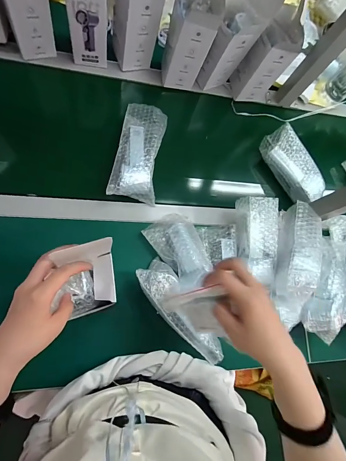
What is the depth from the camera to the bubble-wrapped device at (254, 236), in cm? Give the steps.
Edge pixels: (265, 197), (265, 286)
Actual size across the line of sight ≈ 18.2 cm
Apparent size = 286 - 197 = 89 px
Focal length ≈ 270 px
Depth = focal length · actual size / apparent size = 270 · 18.2 / 89 = 55.2 cm
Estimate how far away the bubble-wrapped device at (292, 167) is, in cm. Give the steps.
Edge pixels: (271, 133), (315, 199)
Actual size across the line of sight ≈ 19.1 cm
Apparent size = √((315 - 271)² + (199 - 133)²) = 79 px
Depth = focal length · actual size / apparent size = 270 · 19.1 / 79 = 65.3 cm
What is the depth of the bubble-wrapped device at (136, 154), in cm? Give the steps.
Edge pixels: (152, 105), (130, 197)
Actual size across the line of sight ≈ 19.4 cm
Apparent size = √((152 - 130)² + (197 - 105)²) = 95 px
Depth = focal length · actual size / apparent size = 270 · 19.4 / 95 = 55.1 cm
